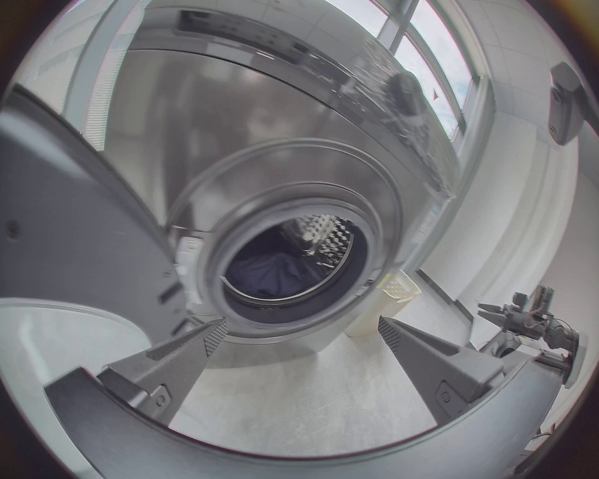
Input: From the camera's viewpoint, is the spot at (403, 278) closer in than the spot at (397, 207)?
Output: No
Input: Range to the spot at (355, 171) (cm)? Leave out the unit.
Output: 18.5
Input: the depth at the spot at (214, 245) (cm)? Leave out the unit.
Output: 18.4
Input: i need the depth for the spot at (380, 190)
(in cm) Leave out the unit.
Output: 21.5
